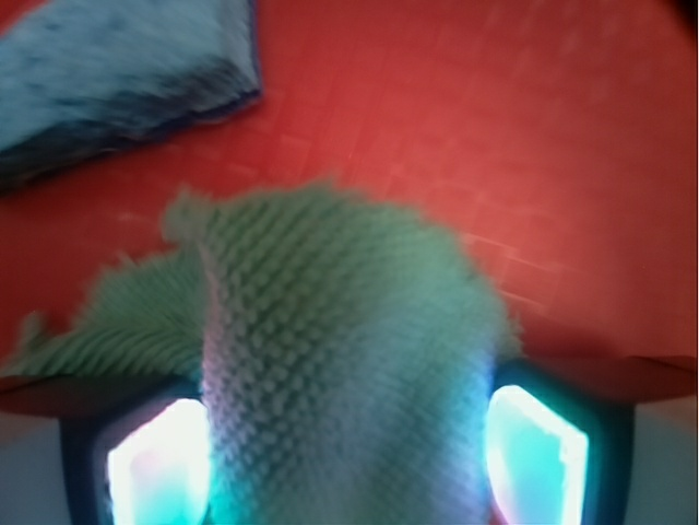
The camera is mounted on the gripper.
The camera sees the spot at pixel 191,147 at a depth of 3.3 inches.
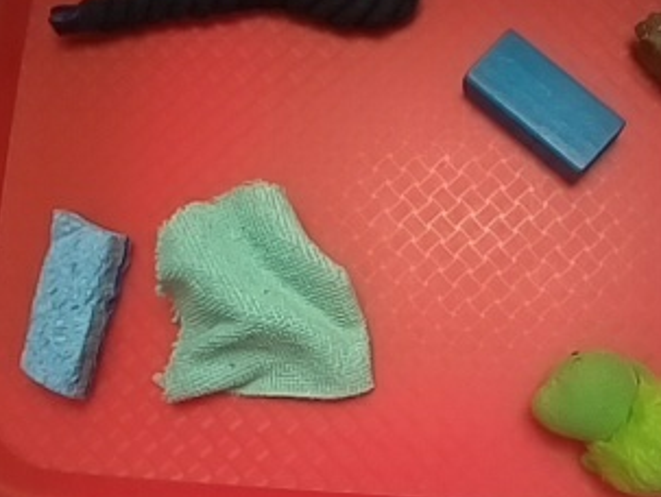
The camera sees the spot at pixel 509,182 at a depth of 12.0 inches.
